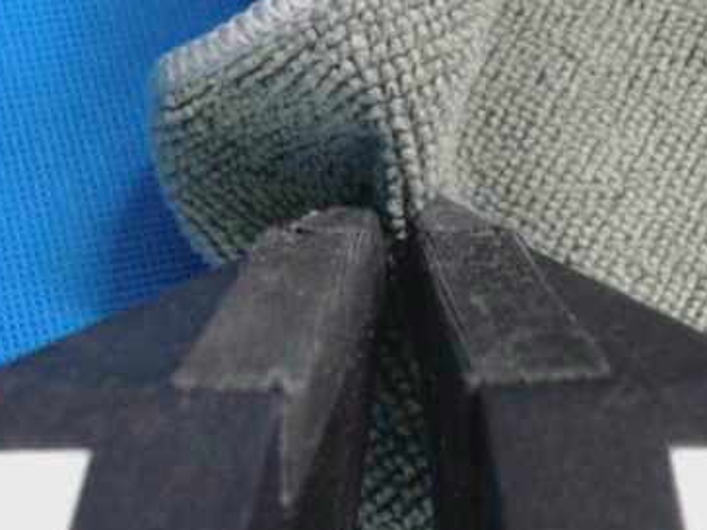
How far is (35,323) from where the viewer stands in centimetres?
17.9

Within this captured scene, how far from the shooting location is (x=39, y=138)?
0.585ft

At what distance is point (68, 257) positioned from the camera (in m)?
0.175

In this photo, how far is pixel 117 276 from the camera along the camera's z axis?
0.180 m

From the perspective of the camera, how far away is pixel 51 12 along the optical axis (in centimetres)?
18.2

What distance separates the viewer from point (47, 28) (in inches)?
7.16
